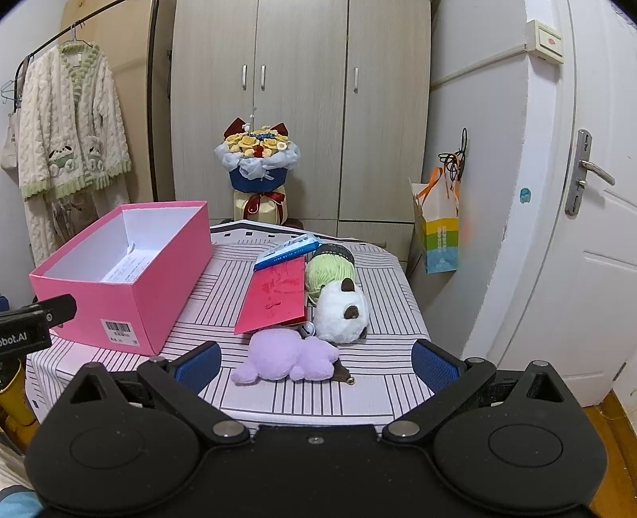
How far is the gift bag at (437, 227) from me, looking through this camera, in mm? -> roughly 793 mm
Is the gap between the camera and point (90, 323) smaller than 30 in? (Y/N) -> Y
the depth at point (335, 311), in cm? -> roughly 35.5 cm
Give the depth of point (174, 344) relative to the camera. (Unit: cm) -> roughly 35.5 cm
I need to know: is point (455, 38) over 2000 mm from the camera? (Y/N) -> N
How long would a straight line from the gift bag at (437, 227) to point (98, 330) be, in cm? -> roughly 82.4 cm
